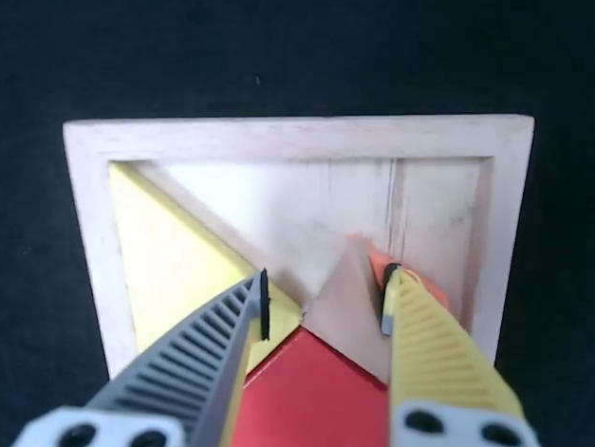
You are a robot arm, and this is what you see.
[request] What is the distance between the camera and the red triangle near (312, 385)?
[reply] 13.7 cm
[request] What is the distance between the camera and the point at (552, 313)?
[reply] 14.4 cm
[request] What is the distance between the camera and the point at (91, 135)?
[reply] 11.1 cm
[request] What is the distance between the camera and the point at (260, 241)?
[reply] 13.0 cm
